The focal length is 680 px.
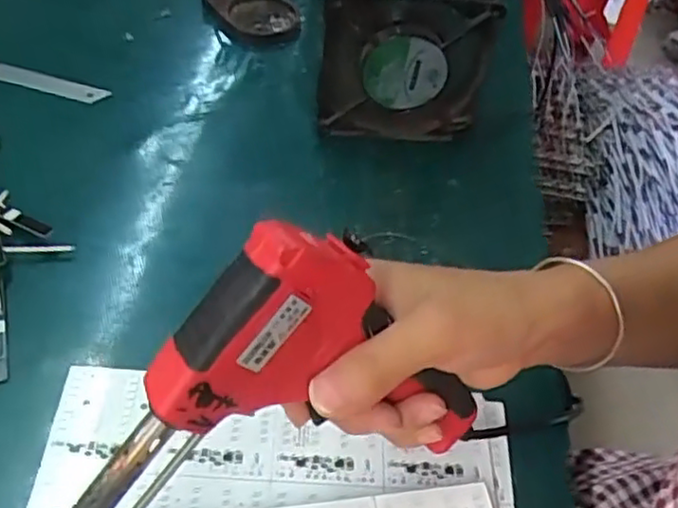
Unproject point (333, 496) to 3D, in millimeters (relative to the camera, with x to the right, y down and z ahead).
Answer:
(-3, 121, 343)

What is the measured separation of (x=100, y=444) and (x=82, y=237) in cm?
14.4

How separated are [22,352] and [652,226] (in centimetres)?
85.6

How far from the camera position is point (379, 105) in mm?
505

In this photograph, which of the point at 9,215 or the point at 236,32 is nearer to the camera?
the point at 9,215

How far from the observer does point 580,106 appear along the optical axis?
1.050 metres

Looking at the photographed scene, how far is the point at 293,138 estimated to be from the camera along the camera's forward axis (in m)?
0.522

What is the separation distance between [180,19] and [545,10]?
0.584 metres

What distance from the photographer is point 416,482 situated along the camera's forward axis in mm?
351

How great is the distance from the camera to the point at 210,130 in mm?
516

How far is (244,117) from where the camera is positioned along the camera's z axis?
529 millimetres

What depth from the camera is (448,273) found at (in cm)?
30.7

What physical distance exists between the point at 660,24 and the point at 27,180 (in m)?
1.921

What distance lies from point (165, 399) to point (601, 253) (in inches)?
35.49

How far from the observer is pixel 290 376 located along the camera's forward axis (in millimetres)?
264

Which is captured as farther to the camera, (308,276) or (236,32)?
(236,32)

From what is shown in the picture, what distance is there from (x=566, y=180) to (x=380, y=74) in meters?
0.601

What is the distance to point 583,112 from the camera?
1.049m

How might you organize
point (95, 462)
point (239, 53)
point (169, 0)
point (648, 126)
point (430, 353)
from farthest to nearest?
1. point (648, 126)
2. point (169, 0)
3. point (239, 53)
4. point (95, 462)
5. point (430, 353)

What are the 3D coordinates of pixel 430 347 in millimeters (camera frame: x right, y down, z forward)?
(36, 36, 267)

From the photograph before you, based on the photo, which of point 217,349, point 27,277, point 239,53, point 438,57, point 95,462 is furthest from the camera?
point 239,53

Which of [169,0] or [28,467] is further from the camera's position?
[169,0]

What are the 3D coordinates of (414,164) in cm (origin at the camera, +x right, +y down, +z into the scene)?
(5.7, -6.8, 51.6)
